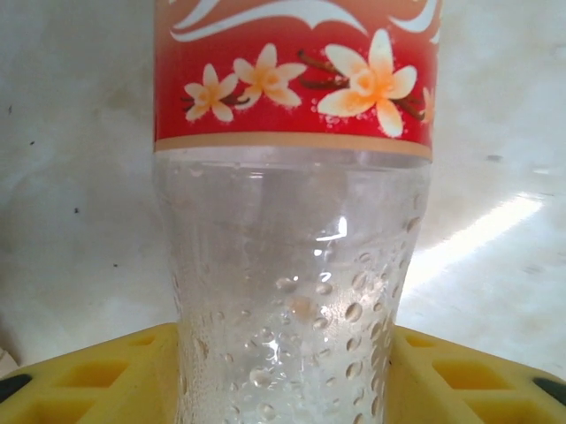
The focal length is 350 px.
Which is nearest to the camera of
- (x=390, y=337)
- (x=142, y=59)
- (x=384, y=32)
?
(x=384, y=32)

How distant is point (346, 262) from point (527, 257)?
119 mm

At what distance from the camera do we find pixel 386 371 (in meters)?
0.080

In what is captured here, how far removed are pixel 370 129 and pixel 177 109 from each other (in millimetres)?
35

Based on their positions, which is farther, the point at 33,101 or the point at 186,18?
the point at 33,101

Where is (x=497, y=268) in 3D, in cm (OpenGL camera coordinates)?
(9.1, -2.2, -14.2)

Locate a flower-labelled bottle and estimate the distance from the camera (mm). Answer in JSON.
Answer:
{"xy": [292, 79], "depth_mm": 56}

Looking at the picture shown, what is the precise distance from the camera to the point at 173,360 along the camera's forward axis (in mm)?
80

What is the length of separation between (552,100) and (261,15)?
0.132 m

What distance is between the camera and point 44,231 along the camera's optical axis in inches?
5.57

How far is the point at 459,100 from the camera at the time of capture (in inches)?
5.17

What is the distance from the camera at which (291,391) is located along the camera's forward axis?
64 mm

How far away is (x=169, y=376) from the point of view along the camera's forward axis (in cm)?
7.7

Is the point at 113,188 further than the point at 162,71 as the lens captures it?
Yes

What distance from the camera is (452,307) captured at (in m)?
0.144

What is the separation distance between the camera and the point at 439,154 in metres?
0.134

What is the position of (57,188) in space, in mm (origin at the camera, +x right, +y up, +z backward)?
(-88, 11, -139)

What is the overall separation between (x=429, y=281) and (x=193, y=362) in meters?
0.108
